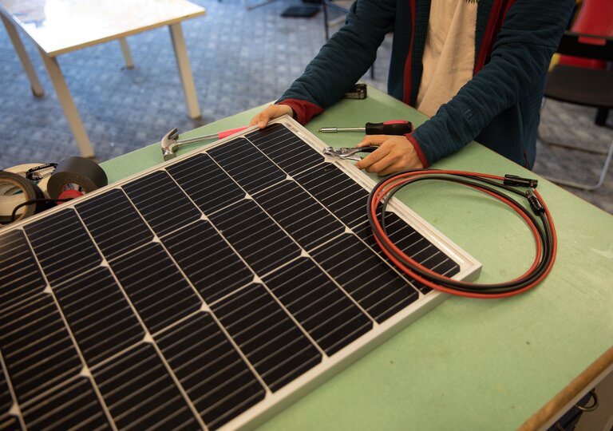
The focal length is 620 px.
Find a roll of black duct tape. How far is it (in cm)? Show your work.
Location: (76, 176)
Edges: (47, 183), (104, 171)
Size in the image = sqrt((104 - 47)^2 + (183 - 171)^2) = 58 px
Actual size: about 11.1 cm
Distance = focal length * actual size / size in the image = 620 * 11.1 / 58 = 118.7 cm
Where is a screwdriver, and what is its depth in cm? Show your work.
Location: (375, 128)
Edges: (319, 130), (412, 127)
Size in the image = sqrt((412 - 319)^2 + (130 - 127)^2) = 93 px
Actual size: about 20.0 cm
Distance = focal length * actual size / size in the image = 620 * 20.0 / 93 = 133.3 cm
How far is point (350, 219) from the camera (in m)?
1.07
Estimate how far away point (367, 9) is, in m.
1.50
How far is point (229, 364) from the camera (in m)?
0.89
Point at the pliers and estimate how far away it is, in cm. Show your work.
Location: (348, 152)
Edges: (323, 152), (378, 147)
Size in the image = sqrt((378 - 323)^2 + (152 - 147)^2) = 55 px
Actual size: about 10.8 cm
Distance = focal length * actual size / size in the image = 620 * 10.8 / 55 = 121.7 cm
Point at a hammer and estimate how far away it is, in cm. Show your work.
Location: (175, 144)
Edges: (162, 147), (246, 128)
Size in the image = sqrt((246 - 162)^2 + (147 - 128)^2) = 86 px
Actual size: about 18.5 cm
Distance = focal length * actual size / size in the image = 620 * 18.5 / 86 = 133.4 cm
